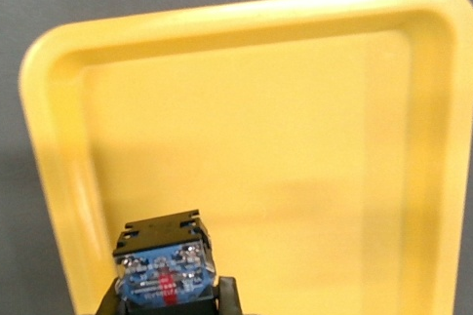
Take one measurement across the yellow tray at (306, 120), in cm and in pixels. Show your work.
True size ≈ 27.4 cm
Edges: (35, 151), (464, 195)
Apparent size = √((464 − 35)² + (195 − 151)²) = 431 px
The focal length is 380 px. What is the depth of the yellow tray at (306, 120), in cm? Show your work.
Distance from the camera = focal length × true size ÷ apparent size = 380 × 27.4 ÷ 431 = 24.2 cm
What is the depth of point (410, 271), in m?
0.283
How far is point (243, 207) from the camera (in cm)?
27.1
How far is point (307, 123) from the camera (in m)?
0.254
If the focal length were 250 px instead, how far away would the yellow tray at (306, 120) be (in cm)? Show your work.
Distance from the camera = focal length × true size ÷ apparent size = 250 × 27.4 ÷ 431 = 15.9 cm
